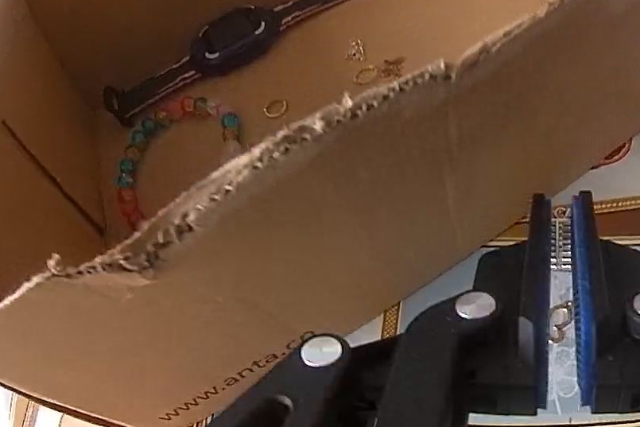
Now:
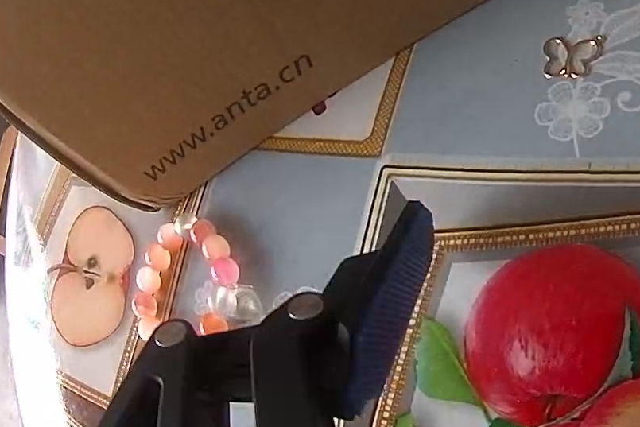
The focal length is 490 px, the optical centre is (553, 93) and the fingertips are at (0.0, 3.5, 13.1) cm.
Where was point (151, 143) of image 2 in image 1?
[164, 401]
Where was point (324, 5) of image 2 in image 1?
[334, 296]
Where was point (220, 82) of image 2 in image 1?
[231, 360]
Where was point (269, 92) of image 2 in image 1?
[276, 357]
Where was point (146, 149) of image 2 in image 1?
[160, 404]
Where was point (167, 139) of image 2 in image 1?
[180, 397]
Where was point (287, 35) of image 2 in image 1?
[293, 321]
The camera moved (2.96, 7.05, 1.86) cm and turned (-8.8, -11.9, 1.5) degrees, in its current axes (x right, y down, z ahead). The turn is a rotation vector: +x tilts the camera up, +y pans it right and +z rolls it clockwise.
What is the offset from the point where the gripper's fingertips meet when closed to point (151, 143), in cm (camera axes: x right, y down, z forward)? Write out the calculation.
In image 1: (164, 401)
Lens distortion: too large to triangulate
Estimated depth ≈ 11.7 cm
Right of the camera ≈ -12.9 cm
Down from the camera ≈ 1.6 cm
From the fingertips = (right, down, depth) − fingertips = (-12.9, 1.6, 11.7) − (0.0, 3.5, 13.1) = (-12.9, -1.9, -1.4) cm
Between the fingers? no
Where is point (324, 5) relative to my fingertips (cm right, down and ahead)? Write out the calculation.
In image 1: (334, 296)
Lens distortion: too large to triangulate
Estimated depth ≈ 13.3 cm
Right of the camera ≈ -6.8 cm
Down from the camera ≈ -2.6 cm
From the fingertips = (right, down, depth) − fingertips = (-6.8, -2.6, 13.3) − (0.0, 3.5, 13.1) = (-6.8, -6.1, 0.2) cm
Between the fingers? no
